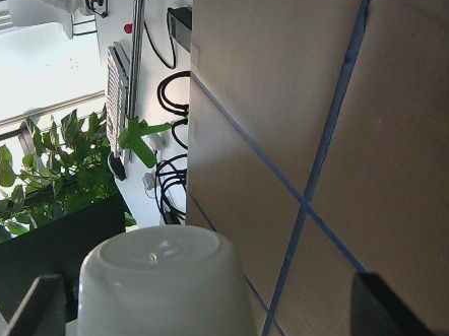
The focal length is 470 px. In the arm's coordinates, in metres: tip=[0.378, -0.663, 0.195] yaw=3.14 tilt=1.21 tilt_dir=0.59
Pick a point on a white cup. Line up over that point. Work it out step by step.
White cup: at (164, 294)
Going straight down, the gripper lands at: (204, 284)
Offset right in the picture ≈ 0.000 m
Offset up in the picture ≈ 0.004 m
Picture right, in the arm's axes = (cos(yaw), sin(yaw)) = (cos(3.14), sin(3.14)) = (-1.000, 0.002)
Picture up, in the arm's axes = (-sin(yaw), cos(yaw)) = (-0.002, -1.000)
Move = offset right × picture right + offset up × picture up = 0.000 × (-1.000, 0.002) + 0.004 × (-0.002, -1.000) = (0.000, -0.004) m
Target = tip + move = (0.378, -0.663) + (0.000, -0.004) = (0.378, -0.667) m
Length of the move = √(0.000² + (-0.004)²) = 0.004 m
Lined up before the move (within 0.02 m)? 0.004 < 0.02, so yes
